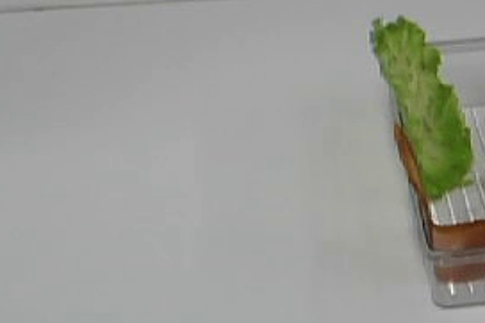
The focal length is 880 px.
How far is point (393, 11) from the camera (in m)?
0.71
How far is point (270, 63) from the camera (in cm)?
66.3
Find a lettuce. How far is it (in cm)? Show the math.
Location: (428, 106)
Endpoints: (395, 20), (457, 185)
Size in pixels = sqrt((457 - 395)^2 + (185 - 20)^2) = 176 px
True size ≈ 11.2 cm
Distance from the camera = focal length * true size / size in pixels = 880 * 11.2 / 176 = 56.0 cm
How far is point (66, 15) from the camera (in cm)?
71.2
